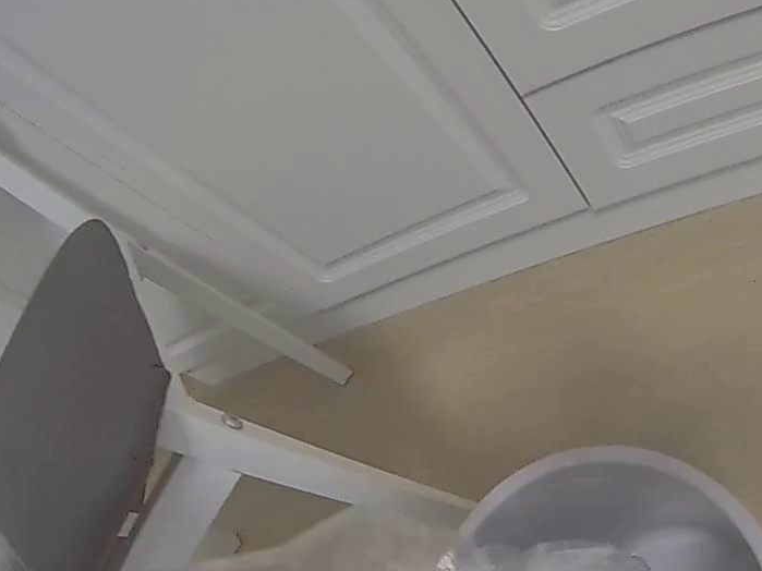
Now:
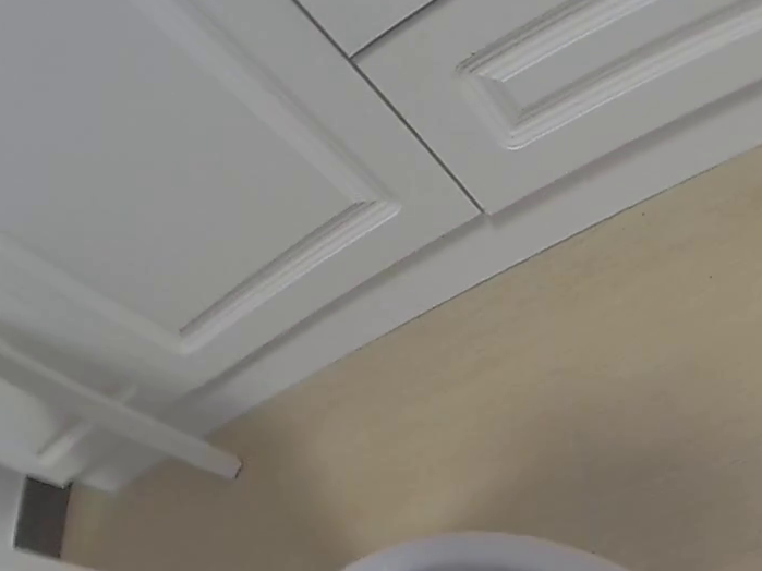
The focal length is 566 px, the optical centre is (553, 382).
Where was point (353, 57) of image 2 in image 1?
[523, 95]
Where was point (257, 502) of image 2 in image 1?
[368, 405]
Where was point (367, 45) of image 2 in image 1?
[535, 89]
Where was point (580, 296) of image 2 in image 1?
[655, 279]
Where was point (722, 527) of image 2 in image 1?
[738, 464]
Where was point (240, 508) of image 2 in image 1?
[351, 408]
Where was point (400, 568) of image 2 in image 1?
[578, 462]
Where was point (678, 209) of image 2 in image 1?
[738, 222]
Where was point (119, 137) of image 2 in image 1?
[322, 123]
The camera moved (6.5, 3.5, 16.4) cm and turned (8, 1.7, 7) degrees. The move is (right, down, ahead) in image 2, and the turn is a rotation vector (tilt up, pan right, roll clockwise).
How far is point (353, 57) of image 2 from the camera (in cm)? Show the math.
Match in image 1: (523, 95)
Lens distortion: too large to triangulate
Depth ≈ 33.2 cm
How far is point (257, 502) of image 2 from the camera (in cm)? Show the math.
Match in image 1: (368, 405)
Lens distortion: too large to triangulate
Depth ≈ 59.2 cm
